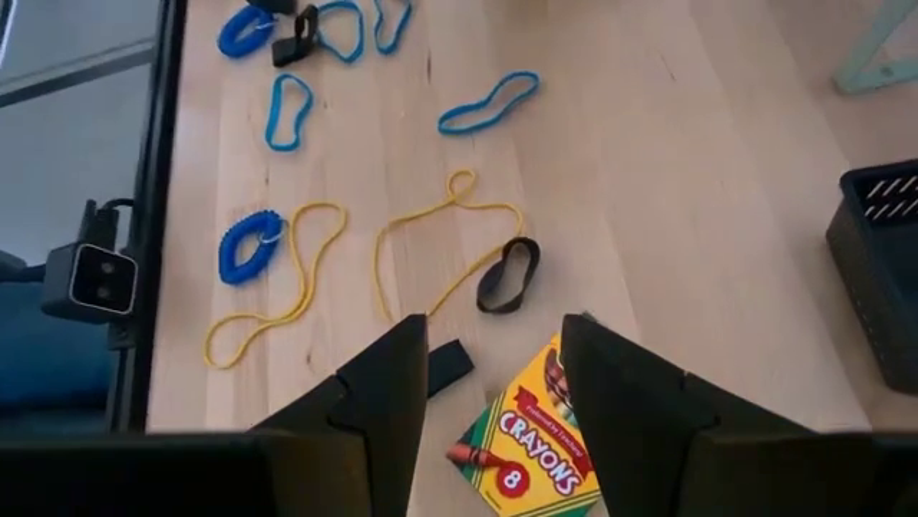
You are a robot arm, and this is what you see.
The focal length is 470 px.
[request] Does the black basket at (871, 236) appear on the left or right relative to the tool tip?
[reply] right
[request] How far do I shift left or right to line up with the small black clip at (291, 49)? A rough figure will do. Write numbers in words.
[reply] left: fifteen centimetres
[request] How far away is the blue strip at (518, 76) from the hand's fingertips? A rough figure will do. Write numbers in words.
[reply] twenty-eight centimetres
[request] how much do i slide the jaws over and up or down so they're lined up on the yellow-green crayon box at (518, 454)
A rough figure will do. Write numbers in words.
[reply] right: two centimetres, then down: thirteen centimetres
